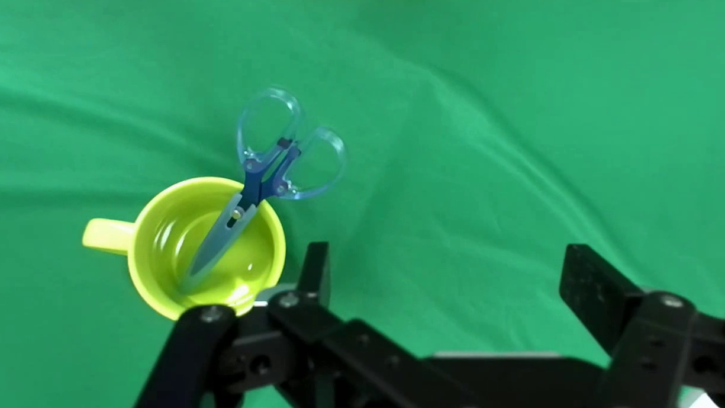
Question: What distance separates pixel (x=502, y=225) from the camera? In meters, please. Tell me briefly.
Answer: Roughly 0.394 metres.

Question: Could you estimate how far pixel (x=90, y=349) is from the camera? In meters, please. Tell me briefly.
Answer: Approximately 0.311 metres.

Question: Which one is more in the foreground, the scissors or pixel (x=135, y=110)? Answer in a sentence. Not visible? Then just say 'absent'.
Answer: It looks like the scissors is nearer.

